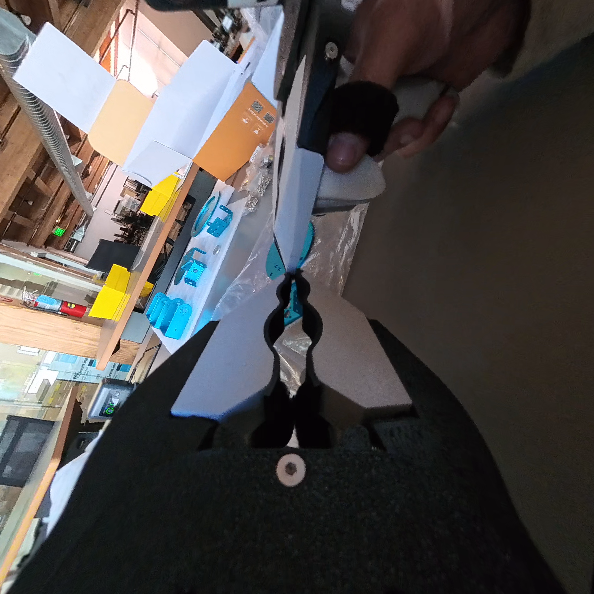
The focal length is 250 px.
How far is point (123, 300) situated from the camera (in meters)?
1.313

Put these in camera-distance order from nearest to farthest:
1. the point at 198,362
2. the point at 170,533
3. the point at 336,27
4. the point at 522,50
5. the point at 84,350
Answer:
the point at 170,533 < the point at 198,362 < the point at 336,27 < the point at 522,50 < the point at 84,350

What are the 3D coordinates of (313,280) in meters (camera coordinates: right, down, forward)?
(0.008, -0.008, 0.122)

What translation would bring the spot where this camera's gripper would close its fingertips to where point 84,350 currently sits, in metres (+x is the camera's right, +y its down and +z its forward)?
(-1.824, 0.471, 1.991)

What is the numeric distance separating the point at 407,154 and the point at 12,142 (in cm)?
759.6

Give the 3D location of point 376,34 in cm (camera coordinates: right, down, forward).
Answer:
(3.6, -12.0, 11.4)

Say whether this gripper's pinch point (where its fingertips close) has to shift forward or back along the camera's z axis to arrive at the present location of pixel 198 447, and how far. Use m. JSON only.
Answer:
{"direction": "back", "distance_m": 0.096}

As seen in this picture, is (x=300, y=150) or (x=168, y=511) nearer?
(x=168, y=511)

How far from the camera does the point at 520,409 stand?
106 mm

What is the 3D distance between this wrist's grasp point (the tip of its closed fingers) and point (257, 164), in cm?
36.4

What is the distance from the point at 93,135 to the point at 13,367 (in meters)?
3.648

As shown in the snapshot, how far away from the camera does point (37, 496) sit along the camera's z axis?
1.063m

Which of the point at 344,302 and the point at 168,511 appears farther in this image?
the point at 344,302

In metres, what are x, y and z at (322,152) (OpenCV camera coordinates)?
(0.012, -0.071, 0.122)

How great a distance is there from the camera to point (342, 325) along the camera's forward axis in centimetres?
9.3

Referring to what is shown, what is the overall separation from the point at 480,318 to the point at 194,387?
0.451 ft

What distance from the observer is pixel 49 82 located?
90.2cm

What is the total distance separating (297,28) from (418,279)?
5.75 inches

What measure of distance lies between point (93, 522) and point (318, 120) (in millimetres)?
150

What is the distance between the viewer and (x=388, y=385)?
71 mm

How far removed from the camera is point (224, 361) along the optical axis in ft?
0.255

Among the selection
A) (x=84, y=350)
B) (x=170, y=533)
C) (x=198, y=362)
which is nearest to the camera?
(x=170, y=533)

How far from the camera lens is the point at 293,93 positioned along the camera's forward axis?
131 mm

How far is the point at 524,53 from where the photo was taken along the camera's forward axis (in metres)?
0.136

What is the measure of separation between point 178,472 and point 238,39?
454.3cm

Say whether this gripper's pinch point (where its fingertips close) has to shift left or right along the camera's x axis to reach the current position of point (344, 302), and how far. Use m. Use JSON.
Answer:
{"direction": "right", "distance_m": 0.020}

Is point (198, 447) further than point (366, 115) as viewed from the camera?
No
